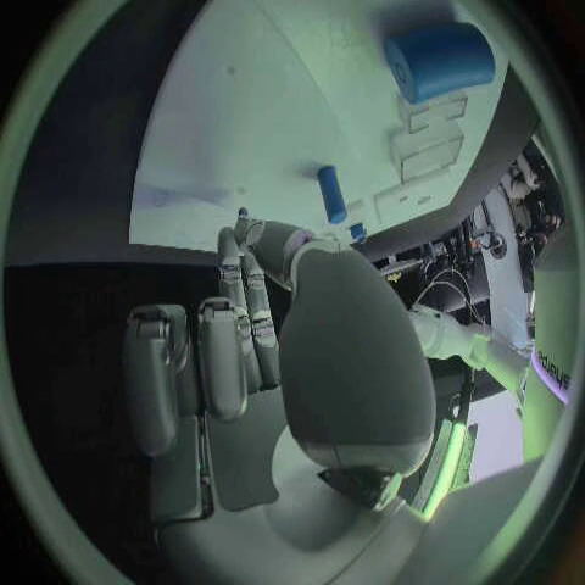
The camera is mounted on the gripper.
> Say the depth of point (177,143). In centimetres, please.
7.6 centimetres
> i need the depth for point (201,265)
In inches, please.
11.8 inches
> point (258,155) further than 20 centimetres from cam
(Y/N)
N
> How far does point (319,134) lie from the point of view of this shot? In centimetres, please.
10.0 centimetres
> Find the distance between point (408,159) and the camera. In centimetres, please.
10.0 centimetres
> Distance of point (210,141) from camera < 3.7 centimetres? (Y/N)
N
